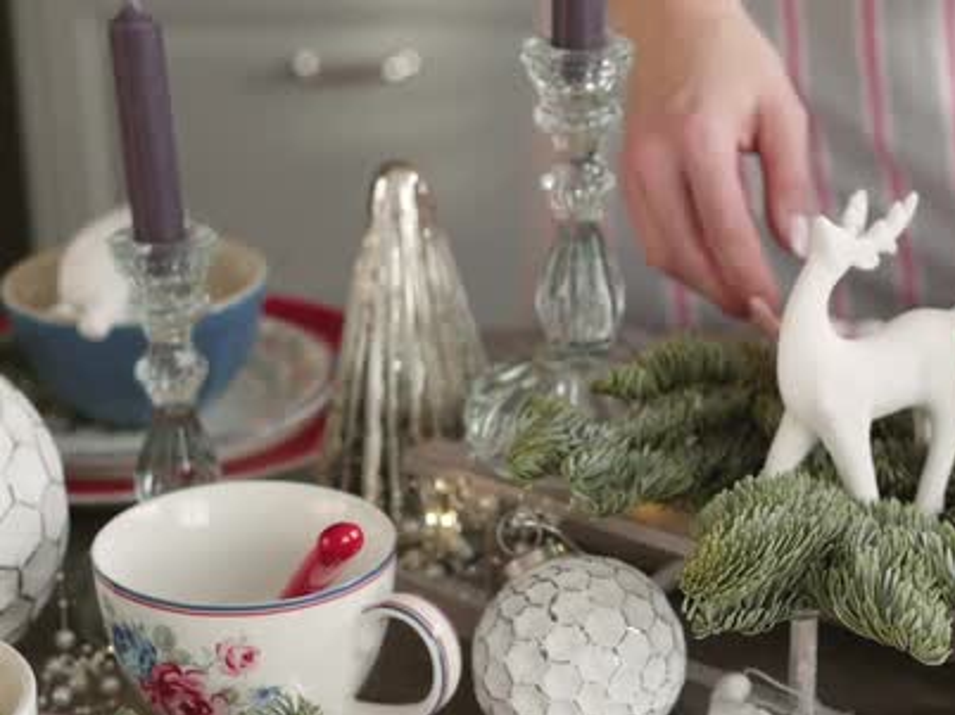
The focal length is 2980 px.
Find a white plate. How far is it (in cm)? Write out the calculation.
Pixel: (233, 414)
Edge pixels: (65, 464), (333, 364)
Size in pixels = sqrt((333 - 65)^2 + (464 - 364)^2) = 286 px
True size ≈ 15.0 cm
Depth = focal length * true size / size in pixels = 2980 * 15.0 / 286 = 156.3 cm
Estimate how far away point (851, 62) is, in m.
1.676
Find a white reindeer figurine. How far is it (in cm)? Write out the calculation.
Pixel: (868, 362)
Edge pixels: (851, 198), (877, 497)
Size in pixels = sqrt((877 - 851)^2 + (497 - 198)^2) = 300 px
True size ≈ 12.4 cm
Depth = focal length * true size / size in pixels = 2980 * 12.4 / 300 = 123.2 cm
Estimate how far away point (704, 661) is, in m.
1.321
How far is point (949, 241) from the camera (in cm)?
169.4
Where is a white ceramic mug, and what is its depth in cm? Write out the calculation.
Pixel: (241, 621)
Edge pixels: (93, 559), (459, 668)
Size in pixels = sqrt((459 - 93)^2 + (668 - 559)^2) = 382 px
True size ≈ 15.8 cm
Depth = focal length * true size / size in pixels = 2980 * 15.8 / 382 = 123.3 cm
